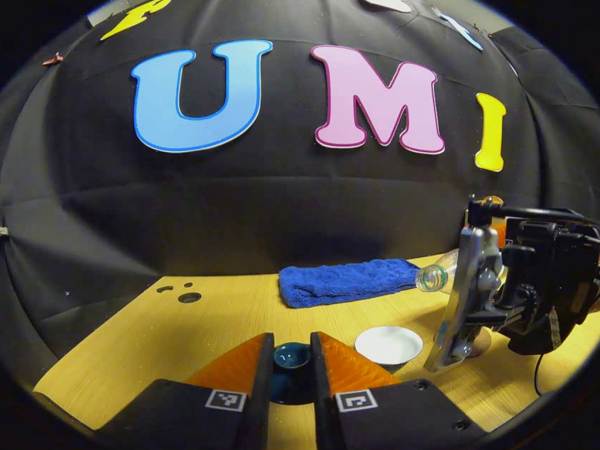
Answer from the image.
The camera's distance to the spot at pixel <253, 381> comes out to 0.078 m.
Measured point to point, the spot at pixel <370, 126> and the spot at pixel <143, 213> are 0.549 m apart.
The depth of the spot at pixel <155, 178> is 0.403 m.
